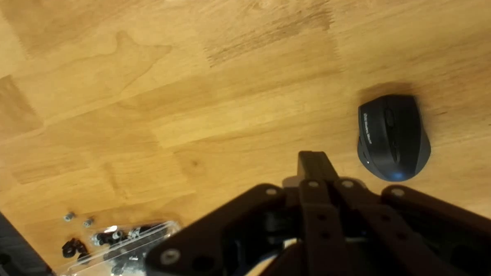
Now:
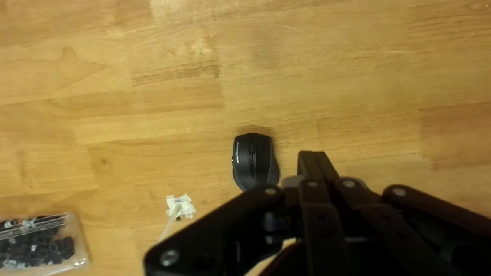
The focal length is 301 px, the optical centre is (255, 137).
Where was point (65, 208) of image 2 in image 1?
[166, 215]
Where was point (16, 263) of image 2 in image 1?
[133, 268]
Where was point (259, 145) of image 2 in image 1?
[405, 119]
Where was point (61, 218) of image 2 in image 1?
[165, 228]
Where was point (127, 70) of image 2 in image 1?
[200, 46]
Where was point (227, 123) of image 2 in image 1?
[348, 94]
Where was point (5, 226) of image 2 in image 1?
[113, 237]
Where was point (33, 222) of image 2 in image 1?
[138, 232]
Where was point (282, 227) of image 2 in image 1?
on the gripper
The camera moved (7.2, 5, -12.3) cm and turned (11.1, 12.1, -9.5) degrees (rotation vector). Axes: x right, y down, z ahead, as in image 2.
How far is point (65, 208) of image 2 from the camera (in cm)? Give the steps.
Same point in image 1: (166, 215)
Lens distortion: small
Without the rotation = (166, 215) rotated by (-11.1, -12.1, 9.5) degrees = (62, 268)
Shift in y = 268 - 208 = 60 px
Pixels from centre = 268 - 137 = 131 px
Depth = (focal length · move down - pixels from centre · move ahead) / shift = (301 · 5 - 131 · (-12.3)) / 60 = (1505 - (-1611.3)) / 60 = 3116.3 / 60 = 51.9 cm
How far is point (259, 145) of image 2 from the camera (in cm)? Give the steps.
Same point in image 1: (405, 119)
Lens distortion: small
Without the rotation = (405, 119) rotated by (-11.1, -12.1, 9.5) degrees = (330, 195)
Shift in x = 330 - 259 = 71 px
Pixels from centre = 330 - 255 = 75 px
Depth = (focal length · move right - pixels from centre · move ahead) / shift = (301 · 7.2 - 75 · (-12.3)) / 71 = (2167.2 - (-922.5)) / 71 = 3089.7 / 71 = 43.5 cm
